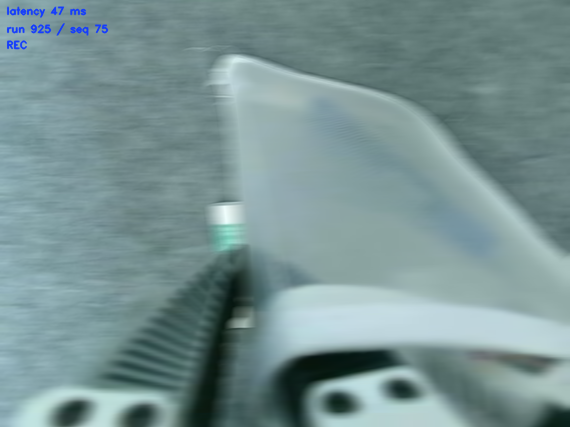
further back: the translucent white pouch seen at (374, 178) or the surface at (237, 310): the translucent white pouch seen at (374, 178)
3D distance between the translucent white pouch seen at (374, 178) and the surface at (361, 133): 3 centimeters
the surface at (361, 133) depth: 26 centimeters
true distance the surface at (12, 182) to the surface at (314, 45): 20 centimeters
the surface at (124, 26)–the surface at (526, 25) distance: 25 centimeters
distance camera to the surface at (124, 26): 23 centimeters
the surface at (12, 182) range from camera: 23 centimeters
